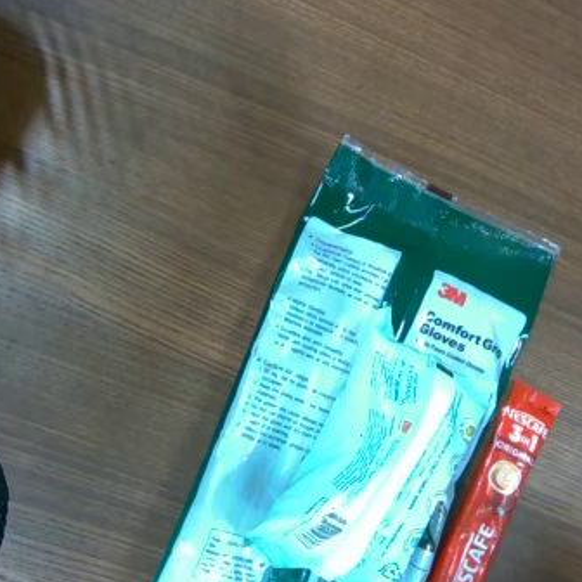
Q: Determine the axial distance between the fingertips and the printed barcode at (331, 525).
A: 10 cm
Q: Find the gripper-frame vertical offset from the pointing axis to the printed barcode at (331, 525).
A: 13 cm down
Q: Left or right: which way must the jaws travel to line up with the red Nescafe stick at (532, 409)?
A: right
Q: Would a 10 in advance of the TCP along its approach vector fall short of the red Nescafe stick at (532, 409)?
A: nope
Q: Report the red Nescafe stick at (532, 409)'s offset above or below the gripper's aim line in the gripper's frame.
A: 13 cm down
